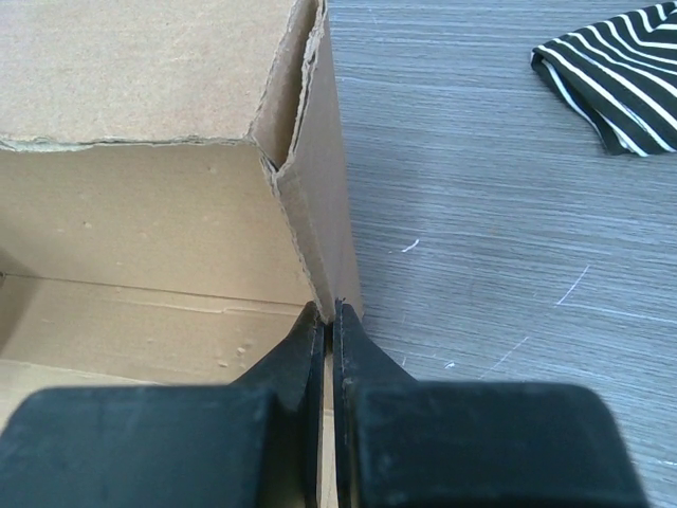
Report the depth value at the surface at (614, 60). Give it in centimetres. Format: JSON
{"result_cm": 24.1}
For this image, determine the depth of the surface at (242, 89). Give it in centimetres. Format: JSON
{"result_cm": 8.4}
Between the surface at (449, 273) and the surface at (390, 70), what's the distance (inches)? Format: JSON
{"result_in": 5.6}
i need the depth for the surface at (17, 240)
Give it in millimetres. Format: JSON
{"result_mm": 222}
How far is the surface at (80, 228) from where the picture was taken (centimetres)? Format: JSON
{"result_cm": 20.2}
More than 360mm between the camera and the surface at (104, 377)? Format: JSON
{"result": false}
